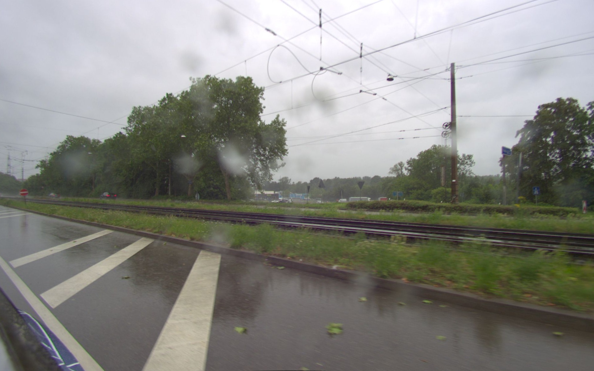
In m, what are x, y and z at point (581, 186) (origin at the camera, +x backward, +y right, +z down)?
(-30.27, 28.38, 0.21)

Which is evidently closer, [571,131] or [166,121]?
[571,131]

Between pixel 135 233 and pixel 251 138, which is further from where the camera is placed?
pixel 251 138

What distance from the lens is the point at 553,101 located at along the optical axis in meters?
32.3

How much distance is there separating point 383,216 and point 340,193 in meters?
39.4

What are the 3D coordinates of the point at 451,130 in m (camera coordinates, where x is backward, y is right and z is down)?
(-24.98, 12.91, -4.26)

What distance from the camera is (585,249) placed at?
692 centimetres

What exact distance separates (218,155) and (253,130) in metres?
7.05

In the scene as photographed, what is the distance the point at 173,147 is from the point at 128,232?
40.9 meters

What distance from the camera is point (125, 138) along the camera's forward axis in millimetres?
60229

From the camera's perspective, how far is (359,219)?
14.4 m

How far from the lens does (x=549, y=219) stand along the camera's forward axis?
1116cm

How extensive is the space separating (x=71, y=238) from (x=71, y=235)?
957 mm

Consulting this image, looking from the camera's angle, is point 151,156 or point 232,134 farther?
point 151,156

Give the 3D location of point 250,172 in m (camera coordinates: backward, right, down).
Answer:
(-49.90, -6.86, -1.97)

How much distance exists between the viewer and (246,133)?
136ft

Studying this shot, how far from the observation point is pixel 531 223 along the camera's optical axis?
10.5 meters

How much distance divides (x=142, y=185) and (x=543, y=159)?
65.7 meters

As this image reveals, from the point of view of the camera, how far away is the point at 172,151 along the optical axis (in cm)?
5655

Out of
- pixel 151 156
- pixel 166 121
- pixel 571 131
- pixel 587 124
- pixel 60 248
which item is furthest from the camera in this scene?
pixel 166 121

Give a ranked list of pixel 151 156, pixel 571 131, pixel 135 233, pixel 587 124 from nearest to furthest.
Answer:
pixel 135 233, pixel 587 124, pixel 571 131, pixel 151 156

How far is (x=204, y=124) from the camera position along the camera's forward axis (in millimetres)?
46572

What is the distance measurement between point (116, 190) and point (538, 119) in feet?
257
